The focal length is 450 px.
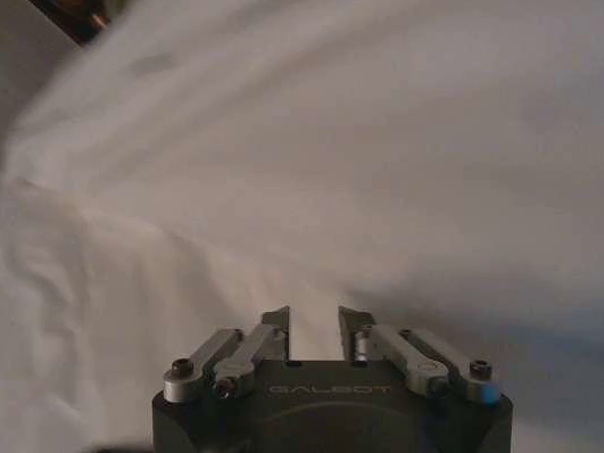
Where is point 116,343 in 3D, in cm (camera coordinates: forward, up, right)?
(35.4, -9.3, -14.8)

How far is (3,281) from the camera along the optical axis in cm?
63.2

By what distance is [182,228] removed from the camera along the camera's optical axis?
1.061 feet

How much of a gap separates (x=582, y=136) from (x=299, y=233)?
0.12 m

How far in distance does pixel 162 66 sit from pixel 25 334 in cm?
33.8

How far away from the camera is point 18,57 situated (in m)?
2.86

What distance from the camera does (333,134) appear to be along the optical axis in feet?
0.74

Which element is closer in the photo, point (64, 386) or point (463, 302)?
point (463, 302)

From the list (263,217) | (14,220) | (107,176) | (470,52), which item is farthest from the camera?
(14,220)

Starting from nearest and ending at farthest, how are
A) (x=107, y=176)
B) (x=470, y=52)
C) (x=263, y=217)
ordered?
(x=470, y=52) → (x=263, y=217) → (x=107, y=176)

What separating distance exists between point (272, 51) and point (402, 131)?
0.443ft

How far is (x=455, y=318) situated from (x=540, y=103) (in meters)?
0.09

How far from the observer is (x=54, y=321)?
481 mm

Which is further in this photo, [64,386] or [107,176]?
[107,176]

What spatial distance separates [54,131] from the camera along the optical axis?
0.62 meters

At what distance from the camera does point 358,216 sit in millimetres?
201

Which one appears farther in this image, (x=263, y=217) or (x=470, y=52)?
(x=263, y=217)

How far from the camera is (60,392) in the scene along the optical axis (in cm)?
35.3

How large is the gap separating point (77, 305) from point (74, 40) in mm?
3155

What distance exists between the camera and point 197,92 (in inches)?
13.84

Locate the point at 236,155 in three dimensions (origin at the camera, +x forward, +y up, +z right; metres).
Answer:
(0.278, 0.044, -0.041)

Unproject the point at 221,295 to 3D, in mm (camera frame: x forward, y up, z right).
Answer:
(329, -51, -59)

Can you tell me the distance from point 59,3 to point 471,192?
90.68 inches
